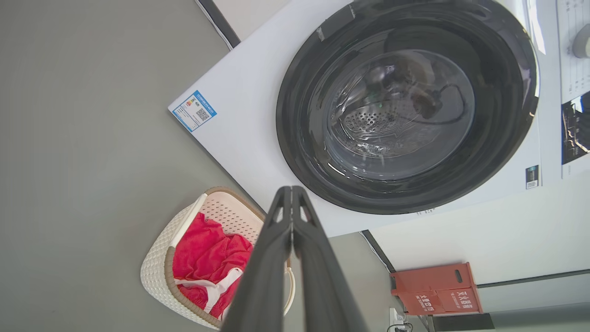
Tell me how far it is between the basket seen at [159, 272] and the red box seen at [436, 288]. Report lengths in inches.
~63.4 inches
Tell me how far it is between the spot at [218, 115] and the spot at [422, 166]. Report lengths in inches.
~19.7 inches
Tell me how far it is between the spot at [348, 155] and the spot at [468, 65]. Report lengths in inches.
~11.4 inches
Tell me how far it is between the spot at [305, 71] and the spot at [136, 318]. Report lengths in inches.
~21.0 inches
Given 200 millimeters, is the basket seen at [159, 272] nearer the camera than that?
no
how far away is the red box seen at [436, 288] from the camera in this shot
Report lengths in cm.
~135.7 centimeters
